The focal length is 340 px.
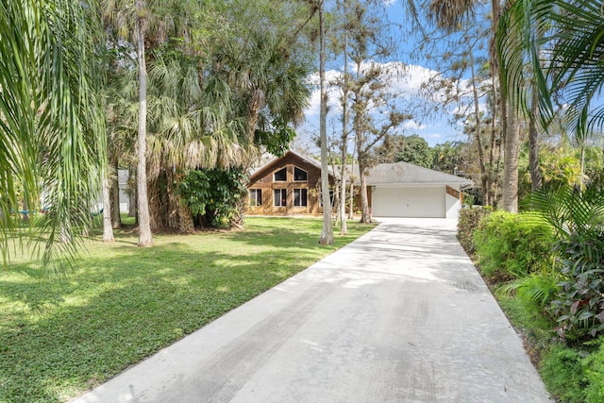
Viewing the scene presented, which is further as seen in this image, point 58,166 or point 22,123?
point 58,166

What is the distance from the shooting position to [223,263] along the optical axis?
8.02m

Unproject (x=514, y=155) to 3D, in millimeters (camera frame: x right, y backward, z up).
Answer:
(4407, -6945, 958)

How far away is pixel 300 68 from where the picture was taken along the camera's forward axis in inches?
531

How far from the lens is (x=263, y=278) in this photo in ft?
21.1

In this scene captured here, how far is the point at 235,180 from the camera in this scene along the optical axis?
14430 millimetres

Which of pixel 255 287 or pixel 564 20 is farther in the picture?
pixel 255 287

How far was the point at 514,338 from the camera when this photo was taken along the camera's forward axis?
3627 millimetres

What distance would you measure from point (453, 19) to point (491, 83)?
7.10 metres

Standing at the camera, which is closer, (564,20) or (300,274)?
(564,20)

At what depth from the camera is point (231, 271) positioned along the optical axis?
718 centimetres

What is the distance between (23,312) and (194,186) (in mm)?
8830

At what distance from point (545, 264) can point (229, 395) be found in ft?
12.9

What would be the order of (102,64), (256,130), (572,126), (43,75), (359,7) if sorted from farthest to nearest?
(256,130), (359,7), (572,126), (102,64), (43,75)

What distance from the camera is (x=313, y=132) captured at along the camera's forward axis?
1580cm

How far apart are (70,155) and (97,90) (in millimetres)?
804

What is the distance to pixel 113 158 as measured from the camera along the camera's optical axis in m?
12.7

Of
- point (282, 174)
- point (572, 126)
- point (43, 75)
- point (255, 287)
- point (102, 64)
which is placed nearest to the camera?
point (43, 75)

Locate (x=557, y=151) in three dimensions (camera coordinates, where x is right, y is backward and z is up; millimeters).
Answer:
(11078, -14555, 2171)

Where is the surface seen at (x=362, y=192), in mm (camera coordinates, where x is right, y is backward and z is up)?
(3482, -19188, 540)

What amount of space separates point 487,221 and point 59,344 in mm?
7212

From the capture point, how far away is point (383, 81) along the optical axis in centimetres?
1508

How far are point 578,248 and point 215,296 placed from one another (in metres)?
4.56
